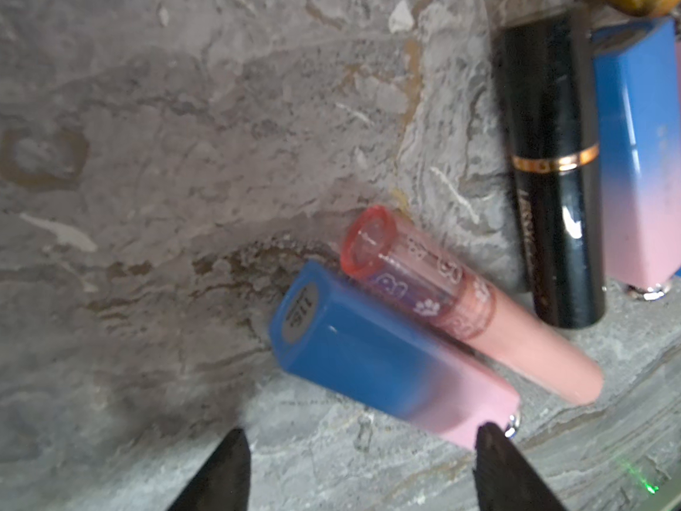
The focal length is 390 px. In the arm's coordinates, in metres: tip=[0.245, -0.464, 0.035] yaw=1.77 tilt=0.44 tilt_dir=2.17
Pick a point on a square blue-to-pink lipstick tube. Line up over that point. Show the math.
Square blue-to-pink lipstick tube: at (390, 371)
Where the gripper would land: (338, 392)
Error right in the image ≈ 0.007 m
Error up in the image ≈ 0.018 m
Image right, in the arm's axes = (cos(yaw), sin(yaw)) = (cos(1.77), sin(1.77)) = (-0.198, 0.980)
Image up, in the arm's axes = (-sin(yaw), cos(yaw)) = (-0.980, -0.198)
Move = error right × image right + error up × image up = 0.007 × (-0.198, 0.980) + 0.018 × (-0.980, -0.198) = (-0.019, 0.003) m
Target = tip + move = (0.245, -0.464) + (-0.019, 0.003) = (0.226, -0.461) m
Length of the move = √((-0.019)² + 0.003²) = 0.019 m
Lined up before moving (within 0.02 m)? 0.019 < 0.02, so yes
